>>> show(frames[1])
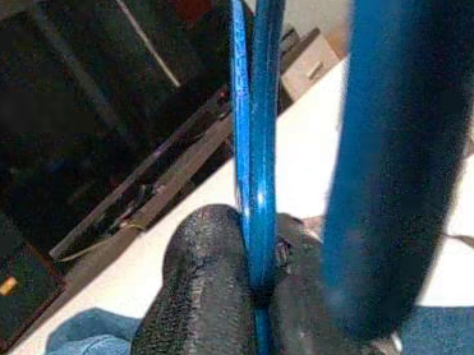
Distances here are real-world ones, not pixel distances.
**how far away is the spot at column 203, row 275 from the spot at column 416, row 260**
1.1 in

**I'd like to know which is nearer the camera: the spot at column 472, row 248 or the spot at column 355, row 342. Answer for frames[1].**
The spot at column 355, row 342

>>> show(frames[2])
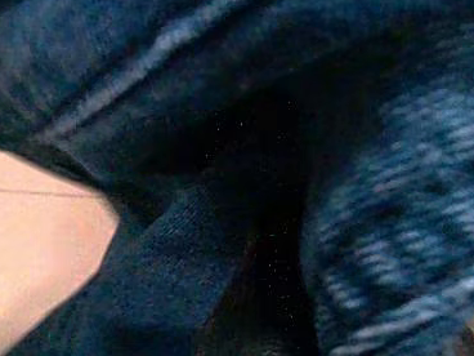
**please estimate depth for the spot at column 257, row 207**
3.5 in

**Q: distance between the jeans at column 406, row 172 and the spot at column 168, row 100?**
1.1 in

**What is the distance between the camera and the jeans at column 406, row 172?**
2.1 in

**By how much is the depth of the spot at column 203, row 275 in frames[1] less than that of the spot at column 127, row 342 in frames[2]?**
1.2 in

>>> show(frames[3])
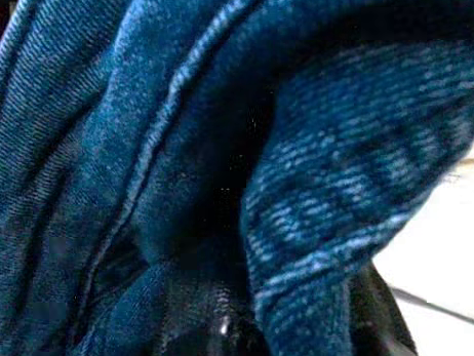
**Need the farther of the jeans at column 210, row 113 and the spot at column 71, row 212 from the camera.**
The spot at column 71, row 212

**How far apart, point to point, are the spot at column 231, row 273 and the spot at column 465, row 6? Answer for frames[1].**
1.7 in

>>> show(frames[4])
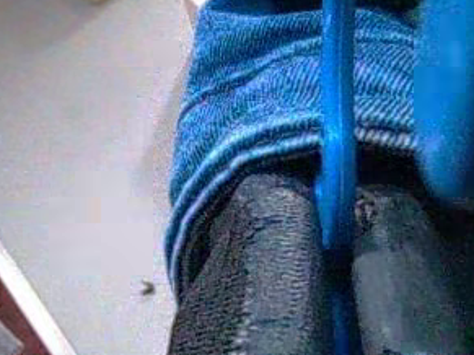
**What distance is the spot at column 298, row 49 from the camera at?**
4.6 in

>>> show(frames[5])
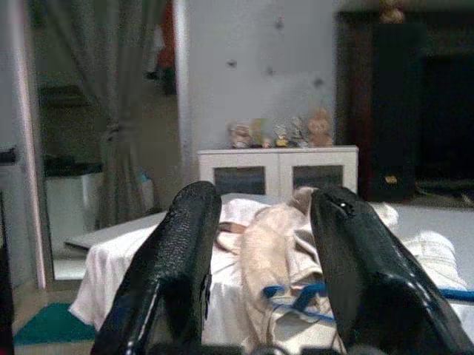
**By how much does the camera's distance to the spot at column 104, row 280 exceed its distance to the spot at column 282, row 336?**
9.5 in

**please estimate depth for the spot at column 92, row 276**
24.0 in

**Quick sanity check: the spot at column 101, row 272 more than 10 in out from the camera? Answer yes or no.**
Yes

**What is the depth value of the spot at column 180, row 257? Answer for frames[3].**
3.0 in

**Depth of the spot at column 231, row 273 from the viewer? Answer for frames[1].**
2.8 in

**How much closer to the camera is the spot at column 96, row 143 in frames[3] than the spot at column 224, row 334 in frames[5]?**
15.3 in

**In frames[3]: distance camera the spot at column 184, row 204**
2.8 in

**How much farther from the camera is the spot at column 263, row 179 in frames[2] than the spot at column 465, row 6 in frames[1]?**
1.5 in

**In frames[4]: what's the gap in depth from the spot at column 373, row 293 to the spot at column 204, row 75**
2.4 in

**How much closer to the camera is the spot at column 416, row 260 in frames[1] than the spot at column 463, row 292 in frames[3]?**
8.3 in

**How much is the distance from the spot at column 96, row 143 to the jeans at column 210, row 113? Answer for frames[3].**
1.0 in

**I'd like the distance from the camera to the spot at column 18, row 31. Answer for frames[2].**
2.5 in

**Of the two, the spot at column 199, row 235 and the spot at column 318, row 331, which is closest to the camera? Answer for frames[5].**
The spot at column 199, row 235

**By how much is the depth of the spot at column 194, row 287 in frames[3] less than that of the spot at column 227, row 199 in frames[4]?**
1.1 in

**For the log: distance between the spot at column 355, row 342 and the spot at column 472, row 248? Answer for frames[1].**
8.8 in

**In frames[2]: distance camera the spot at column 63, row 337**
4.3 in

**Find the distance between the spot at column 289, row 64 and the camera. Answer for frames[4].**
4.4 in

